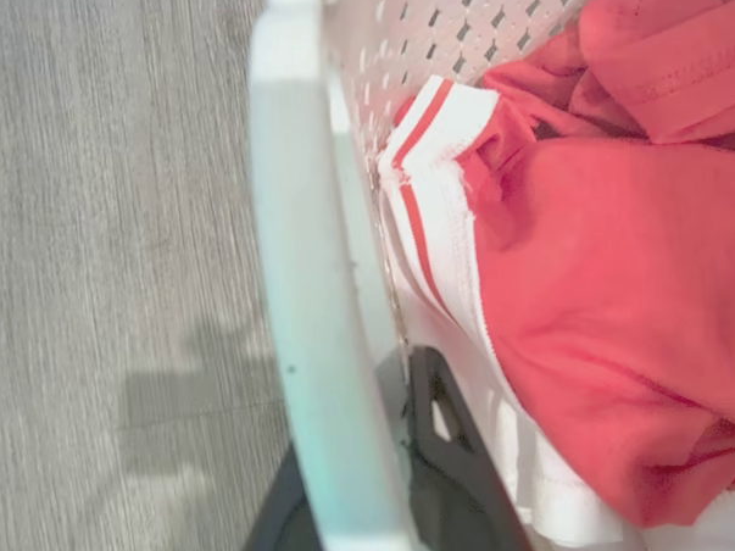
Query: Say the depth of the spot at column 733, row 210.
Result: 6.4 in
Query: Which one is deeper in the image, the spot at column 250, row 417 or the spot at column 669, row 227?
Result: the spot at column 250, row 417
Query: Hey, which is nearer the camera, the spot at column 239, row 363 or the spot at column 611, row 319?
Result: the spot at column 611, row 319
